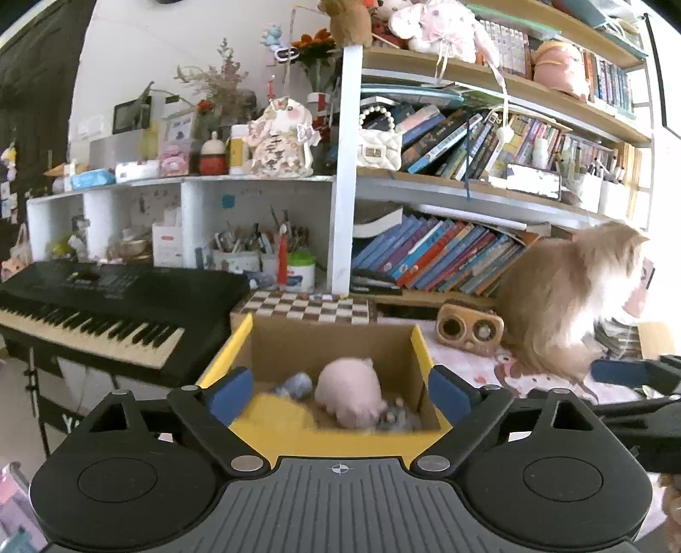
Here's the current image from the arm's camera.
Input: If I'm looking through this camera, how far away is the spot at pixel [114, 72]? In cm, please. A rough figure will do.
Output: 77 centimetres
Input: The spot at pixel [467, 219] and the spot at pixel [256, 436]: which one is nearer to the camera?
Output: The spot at pixel [256, 436]
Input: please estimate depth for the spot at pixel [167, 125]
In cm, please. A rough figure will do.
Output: 84 centimetres
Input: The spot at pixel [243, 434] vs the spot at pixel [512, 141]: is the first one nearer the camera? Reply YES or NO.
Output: YES
